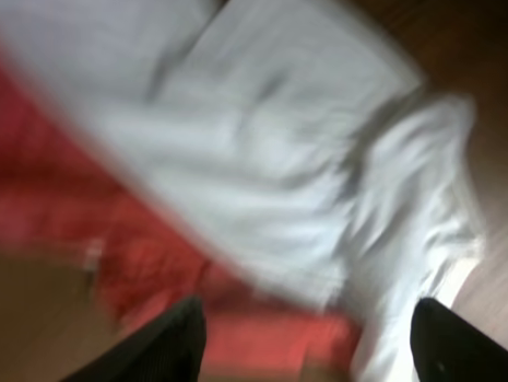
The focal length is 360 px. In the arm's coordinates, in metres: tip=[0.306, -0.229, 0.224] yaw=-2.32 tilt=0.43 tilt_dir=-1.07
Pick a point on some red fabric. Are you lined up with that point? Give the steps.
Red fabric: at (43, 200)
Where the gripper would land: (273, 218)
Offset right in the picture ≈ -0.185 m
Offset up in the picture ≈ 0.017 m
Picture right, in the arm's axes = (cos(yaw), sin(yaw)) = (cos(-2.32), sin(-2.32)) = (-0.681, -0.732)
Picture up, in the arm's axes = (-sin(yaw), cos(yaw)) = (0.732, -0.681)
Move = offset right × picture right + offset up × picture up = -0.185 × (-0.681, -0.732) + 0.017 × (0.732, -0.681) = (0.138, 0.124) m
New position = tip + move = (0.306, -0.229) + (0.138, 0.124) = (0.444, -0.105) m
Distance to move = √(0.138² + 0.124²) = 0.186 m
Lined up (within 0.02 m)? 0.186 ≥ 0.02, so no
